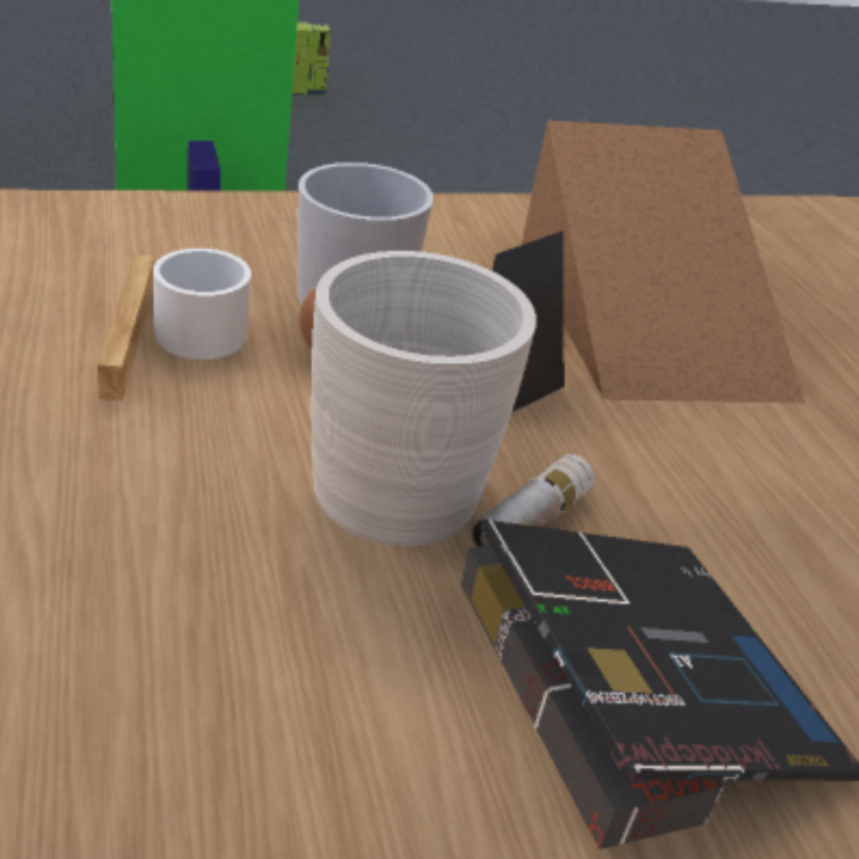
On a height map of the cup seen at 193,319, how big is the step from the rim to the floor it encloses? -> 1.1 inches
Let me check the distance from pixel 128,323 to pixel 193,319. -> 1.2 inches
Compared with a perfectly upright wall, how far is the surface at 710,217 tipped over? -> 64°
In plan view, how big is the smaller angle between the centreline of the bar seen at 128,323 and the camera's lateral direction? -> 85°
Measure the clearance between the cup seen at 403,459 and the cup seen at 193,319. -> 3.3 inches
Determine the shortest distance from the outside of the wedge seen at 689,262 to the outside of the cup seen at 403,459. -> 4.0 inches
